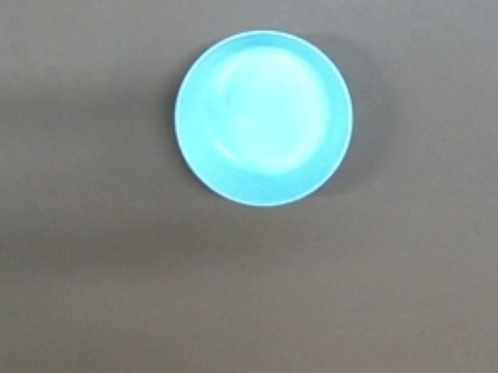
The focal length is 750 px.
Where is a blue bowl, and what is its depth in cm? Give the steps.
Position in the image: (266, 106)
Opposite edges: (175, 119), (350, 119)
Span in the image = 350 - 175 = 175 px
True span ~ 12.2 cm
Depth = focal length * true span / span in the image = 750 * 12.2 / 175 = 52.3 cm
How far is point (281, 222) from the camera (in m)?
0.56
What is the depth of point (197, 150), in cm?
53.0
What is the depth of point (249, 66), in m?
0.53
